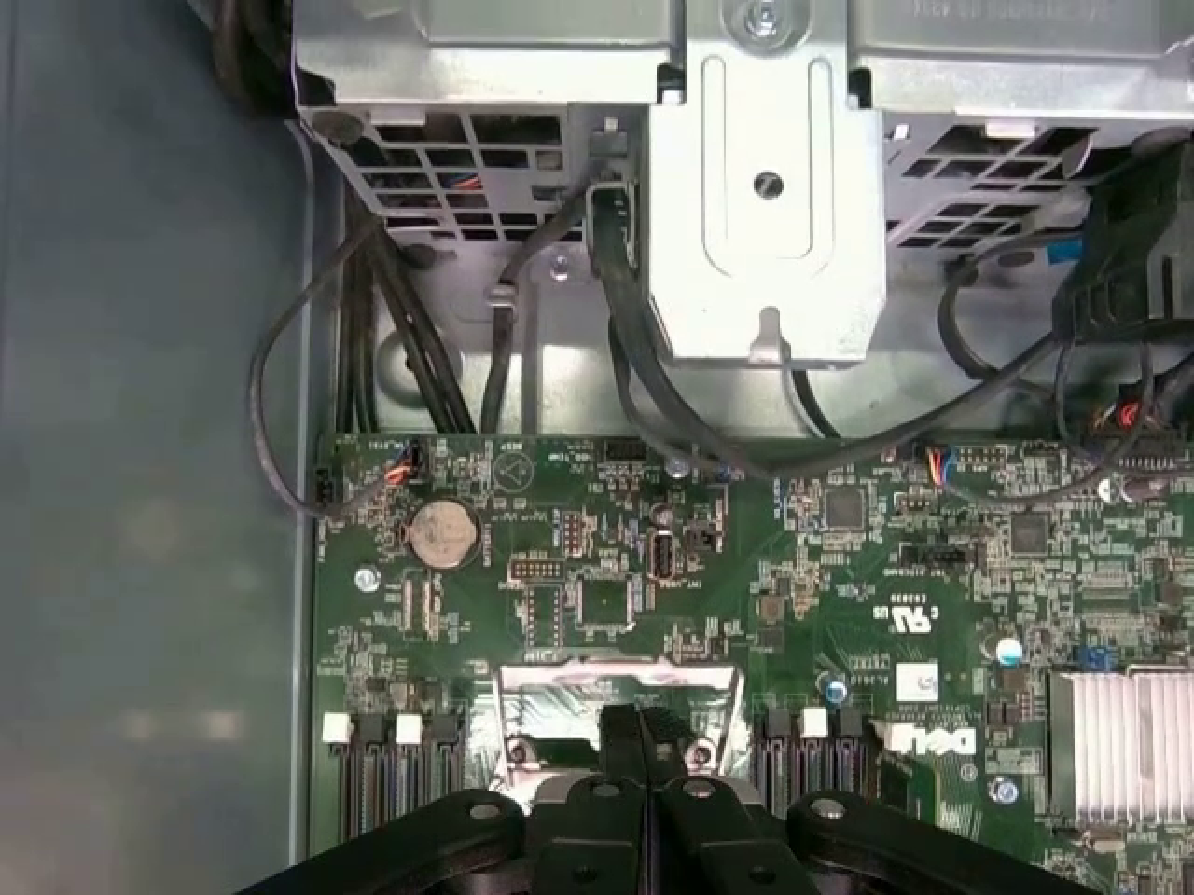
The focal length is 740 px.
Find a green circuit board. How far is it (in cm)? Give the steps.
Position in the image: (855, 595)
Opposite edges: (314, 636), (1054, 674)
Apparent span = √((1054 − 314)² + (674 − 636)²) = 741 px
Actual span ≈ 22.8 cm
Depth = focal length × actual span / apparent span = 740 × 22.8 / 741 = 22.8 cm
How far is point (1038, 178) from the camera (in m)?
0.186
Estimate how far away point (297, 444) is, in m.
0.218
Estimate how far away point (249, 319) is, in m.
0.185
